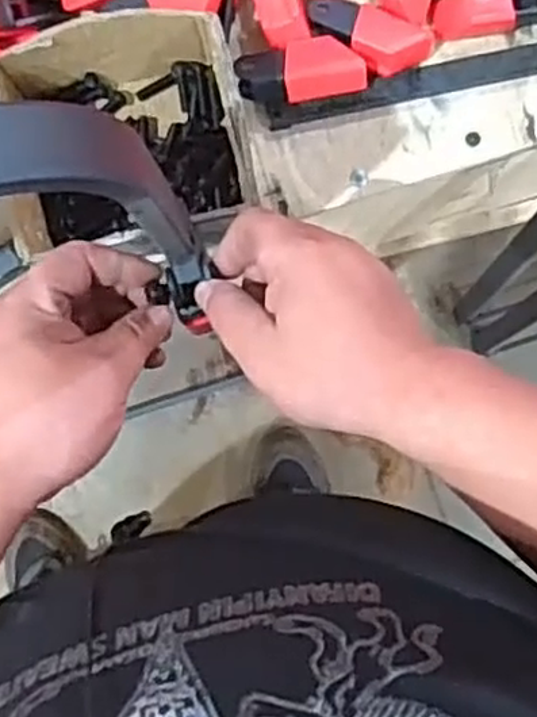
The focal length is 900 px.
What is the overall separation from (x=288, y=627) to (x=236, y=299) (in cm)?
17.8

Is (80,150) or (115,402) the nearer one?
(80,150)

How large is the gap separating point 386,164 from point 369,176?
0.014 meters

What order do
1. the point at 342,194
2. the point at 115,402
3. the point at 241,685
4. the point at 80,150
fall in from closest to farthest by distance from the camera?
1. the point at 241,685
2. the point at 80,150
3. the point at 115,402
4. the point at 342,194

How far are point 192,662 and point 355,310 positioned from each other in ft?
0.562

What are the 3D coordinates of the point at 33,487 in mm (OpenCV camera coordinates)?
(-103, 55, 410)

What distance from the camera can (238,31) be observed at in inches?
24.16

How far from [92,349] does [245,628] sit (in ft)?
0.568

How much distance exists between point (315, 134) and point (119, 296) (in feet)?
0.688

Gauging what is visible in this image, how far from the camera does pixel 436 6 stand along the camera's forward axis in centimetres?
60.7

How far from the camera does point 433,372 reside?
0.402 metres

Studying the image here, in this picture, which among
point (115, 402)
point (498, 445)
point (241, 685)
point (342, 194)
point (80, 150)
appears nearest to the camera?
point (241, 685)

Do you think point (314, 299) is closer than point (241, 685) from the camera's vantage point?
No

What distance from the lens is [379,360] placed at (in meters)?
0.406

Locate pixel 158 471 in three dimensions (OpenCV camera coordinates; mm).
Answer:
(-159, 161, 1355)

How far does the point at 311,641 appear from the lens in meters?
0.303

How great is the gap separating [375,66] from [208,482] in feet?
2.829

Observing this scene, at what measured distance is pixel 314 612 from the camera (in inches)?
12.46

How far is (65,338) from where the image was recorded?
0.434m

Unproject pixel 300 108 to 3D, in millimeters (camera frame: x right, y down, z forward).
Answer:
(22, -171, 601)

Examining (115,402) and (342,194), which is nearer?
(115,402)

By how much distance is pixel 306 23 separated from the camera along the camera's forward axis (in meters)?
0.582

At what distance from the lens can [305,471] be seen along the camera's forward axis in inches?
52.76
